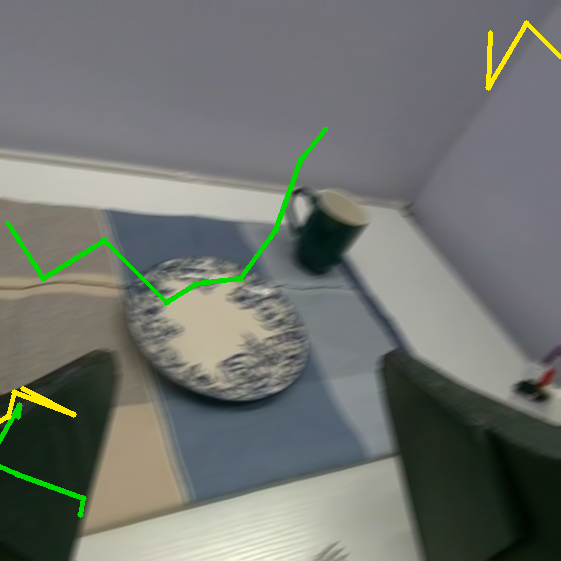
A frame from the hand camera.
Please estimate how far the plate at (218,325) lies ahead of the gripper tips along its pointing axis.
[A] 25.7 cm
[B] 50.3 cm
A
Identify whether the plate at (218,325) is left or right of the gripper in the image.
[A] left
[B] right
A
